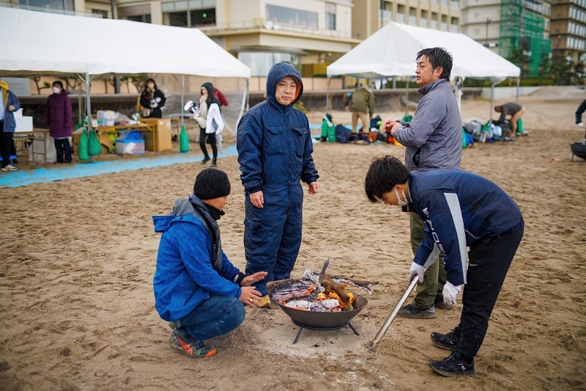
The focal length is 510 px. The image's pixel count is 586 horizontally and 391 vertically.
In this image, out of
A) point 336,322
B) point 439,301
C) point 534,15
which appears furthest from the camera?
point 534,15

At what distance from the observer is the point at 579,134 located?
61.9 ft

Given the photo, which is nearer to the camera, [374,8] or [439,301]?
[439,301]

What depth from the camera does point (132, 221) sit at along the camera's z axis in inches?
289

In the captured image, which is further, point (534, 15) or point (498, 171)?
point (534, 15)

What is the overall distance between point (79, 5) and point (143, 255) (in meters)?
27.5

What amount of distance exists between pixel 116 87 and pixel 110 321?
16.7 metres

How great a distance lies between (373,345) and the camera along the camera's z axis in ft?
11.7

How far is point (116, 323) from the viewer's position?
410 centimetres

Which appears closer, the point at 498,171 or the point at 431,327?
the point at 431,327

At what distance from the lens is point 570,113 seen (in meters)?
28.6

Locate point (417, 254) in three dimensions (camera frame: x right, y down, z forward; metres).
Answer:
(0.85, 0.40, 3.47)

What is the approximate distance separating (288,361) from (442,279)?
163cm

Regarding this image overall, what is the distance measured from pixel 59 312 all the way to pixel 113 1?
18821 mm

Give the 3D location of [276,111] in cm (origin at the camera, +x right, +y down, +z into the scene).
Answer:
(-13, -68, 414)

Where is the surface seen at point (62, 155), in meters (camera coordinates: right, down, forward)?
(-5.70, -1.00, 12.62)

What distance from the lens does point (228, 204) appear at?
8.50 m

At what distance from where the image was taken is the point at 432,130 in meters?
3.88

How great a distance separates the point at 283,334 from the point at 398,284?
5.06ft

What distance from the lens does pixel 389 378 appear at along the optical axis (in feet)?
10.7

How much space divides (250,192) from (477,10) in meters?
73.0

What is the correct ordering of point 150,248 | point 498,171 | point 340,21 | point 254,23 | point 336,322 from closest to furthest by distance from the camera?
point 336,322, point 150,248, point 498,171, point 254,23, point 340,21

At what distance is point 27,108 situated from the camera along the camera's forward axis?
1806 centimetres
